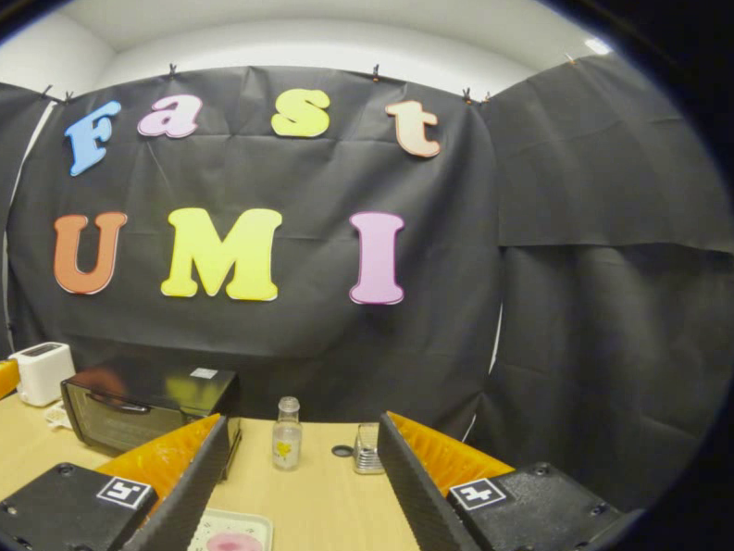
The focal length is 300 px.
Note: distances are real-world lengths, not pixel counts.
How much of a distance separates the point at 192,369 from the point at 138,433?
0.697 ft

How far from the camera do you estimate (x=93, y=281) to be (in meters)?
0.59

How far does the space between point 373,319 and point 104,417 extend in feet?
2.37

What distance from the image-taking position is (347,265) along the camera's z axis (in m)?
0.82

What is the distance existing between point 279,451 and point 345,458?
164mm

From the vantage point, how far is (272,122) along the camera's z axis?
2.685ft

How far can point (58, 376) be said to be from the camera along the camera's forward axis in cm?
42.7

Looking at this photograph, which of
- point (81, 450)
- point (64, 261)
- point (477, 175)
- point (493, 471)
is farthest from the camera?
point (477, 175)

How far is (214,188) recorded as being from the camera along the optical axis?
75.7cm

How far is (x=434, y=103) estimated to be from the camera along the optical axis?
979mm

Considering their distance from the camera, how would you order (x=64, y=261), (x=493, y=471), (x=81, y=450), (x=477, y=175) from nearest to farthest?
1. (x=493, y=471)
2. (x=81, y=450)
3. (x=64, y=261)
4. (x=477, y=175)

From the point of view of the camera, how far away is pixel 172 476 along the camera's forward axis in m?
0.06

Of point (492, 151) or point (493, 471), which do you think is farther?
point (492, 151)

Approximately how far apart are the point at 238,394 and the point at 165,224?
0.59 m

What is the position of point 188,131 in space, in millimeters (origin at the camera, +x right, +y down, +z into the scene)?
(-539, -568, 734)

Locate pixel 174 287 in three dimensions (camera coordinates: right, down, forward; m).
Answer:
(-0.535, 0.028, 0.704)

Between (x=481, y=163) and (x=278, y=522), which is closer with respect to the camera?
(x=278, y=522)

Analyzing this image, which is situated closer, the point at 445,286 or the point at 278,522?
the point at 278,522

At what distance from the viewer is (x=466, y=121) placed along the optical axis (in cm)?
98.4

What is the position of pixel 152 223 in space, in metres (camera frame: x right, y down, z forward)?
(-0.609, -0.194, 0.687)

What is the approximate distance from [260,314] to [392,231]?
0.46m

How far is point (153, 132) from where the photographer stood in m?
0.68

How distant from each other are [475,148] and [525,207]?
343 millimetres
